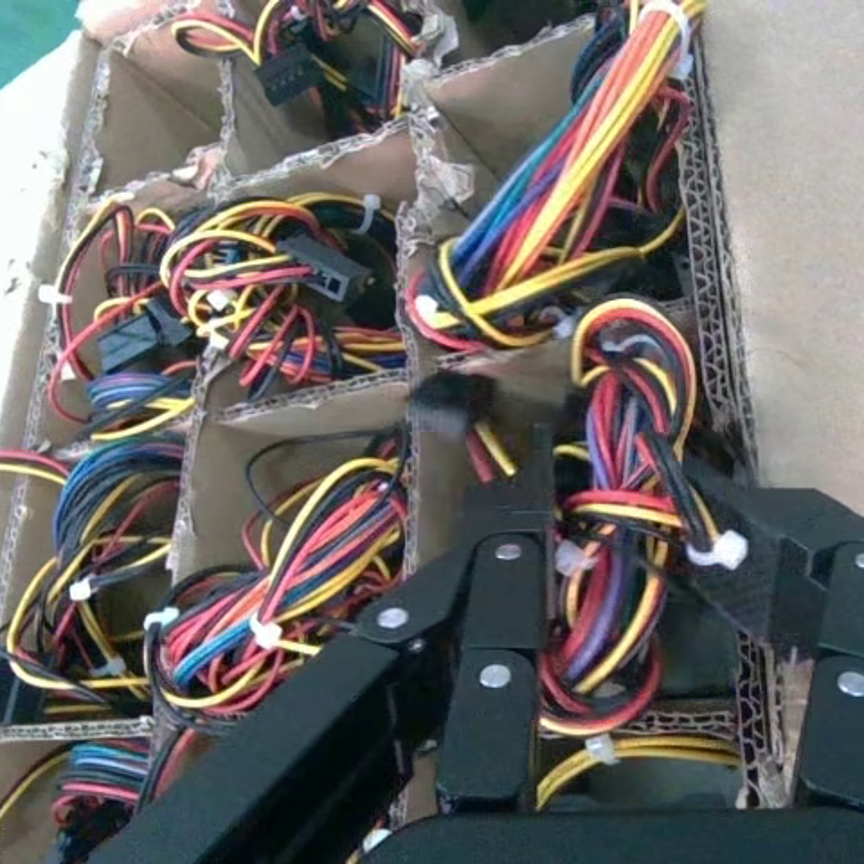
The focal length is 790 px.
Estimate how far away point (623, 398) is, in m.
0.161
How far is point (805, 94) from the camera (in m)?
0.170
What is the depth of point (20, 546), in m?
0.262
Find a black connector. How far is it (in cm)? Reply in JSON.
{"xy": [292, 76], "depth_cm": 28.9}
